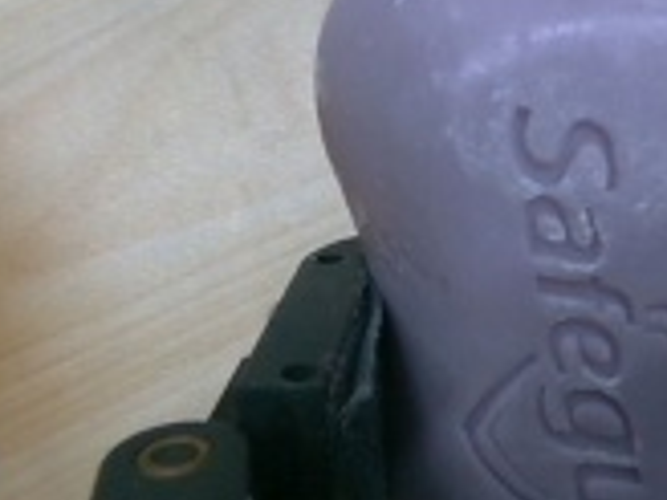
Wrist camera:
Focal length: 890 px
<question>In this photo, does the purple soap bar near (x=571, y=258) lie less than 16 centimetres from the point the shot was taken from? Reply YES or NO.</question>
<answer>YES</answer>
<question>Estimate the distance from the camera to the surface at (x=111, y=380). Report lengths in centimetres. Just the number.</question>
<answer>17</answer>
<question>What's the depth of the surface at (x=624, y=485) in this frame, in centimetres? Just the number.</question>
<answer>7</answer>
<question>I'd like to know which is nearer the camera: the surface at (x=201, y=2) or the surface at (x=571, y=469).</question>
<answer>surface at (x=571, y=469)</answer>
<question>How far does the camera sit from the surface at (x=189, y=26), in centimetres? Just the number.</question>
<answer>18</answer>
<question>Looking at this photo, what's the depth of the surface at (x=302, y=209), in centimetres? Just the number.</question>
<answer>18</answer>
